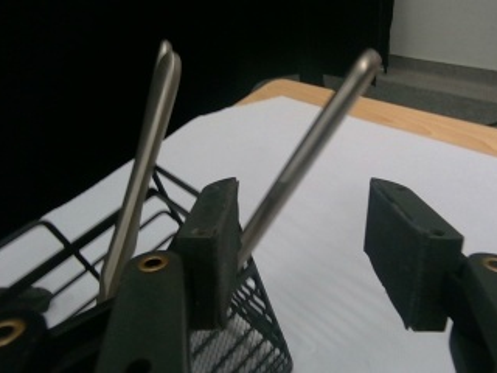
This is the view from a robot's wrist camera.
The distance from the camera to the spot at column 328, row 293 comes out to 25.3 cm.
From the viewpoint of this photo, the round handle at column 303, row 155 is 10.9 cm away.
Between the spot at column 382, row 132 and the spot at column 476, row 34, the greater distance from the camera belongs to the spot at column 476, row 34.
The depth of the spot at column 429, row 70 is 164.4 cm.
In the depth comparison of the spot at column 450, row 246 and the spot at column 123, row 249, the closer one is the spot at column 450, row 246.
